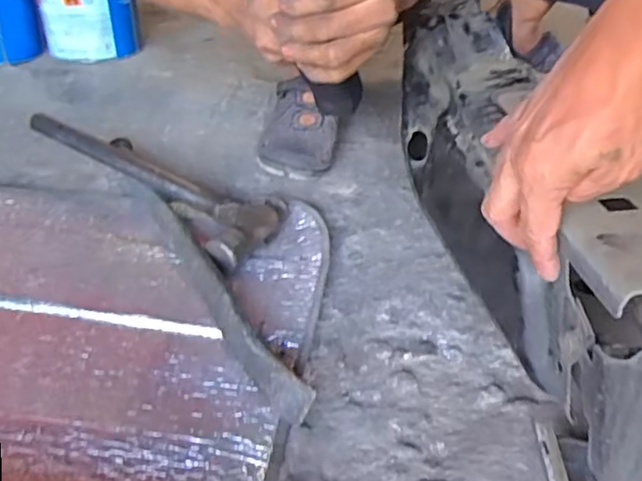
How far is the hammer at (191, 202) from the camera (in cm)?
73.1
